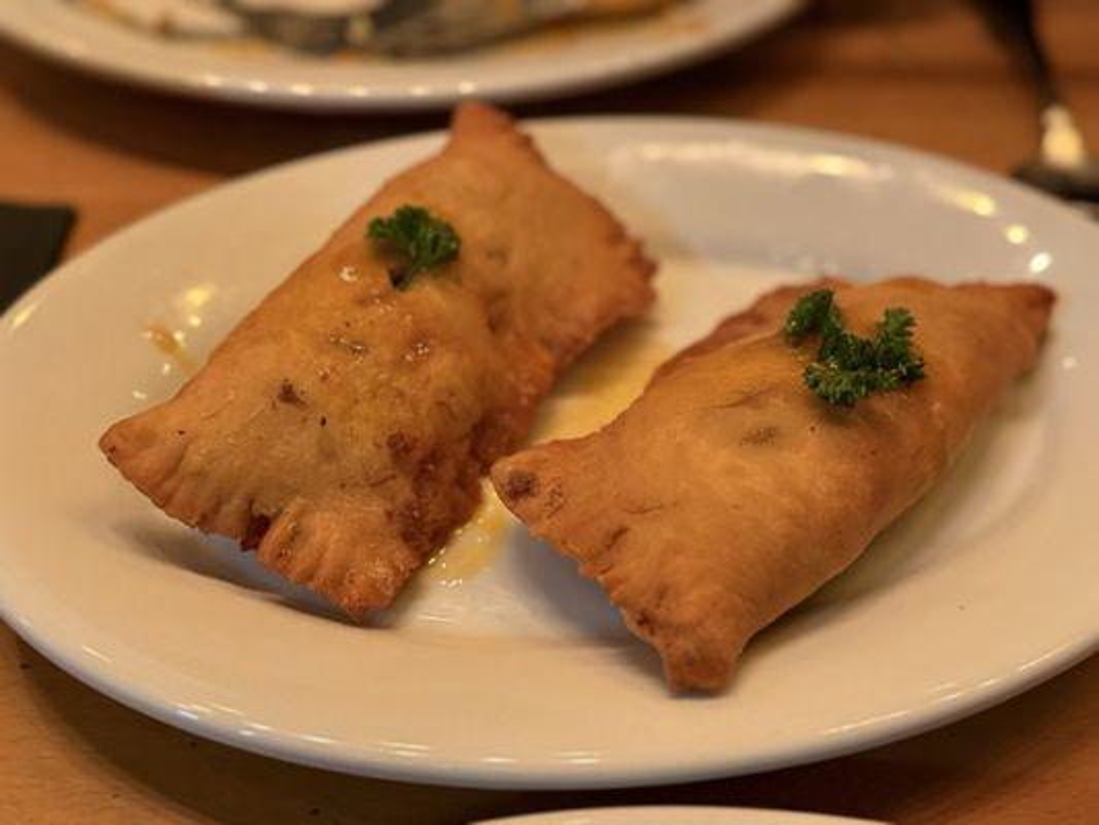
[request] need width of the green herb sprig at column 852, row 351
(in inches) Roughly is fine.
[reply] approx. 1 inch
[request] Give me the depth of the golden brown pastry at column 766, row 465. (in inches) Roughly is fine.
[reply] approx. 19 inches
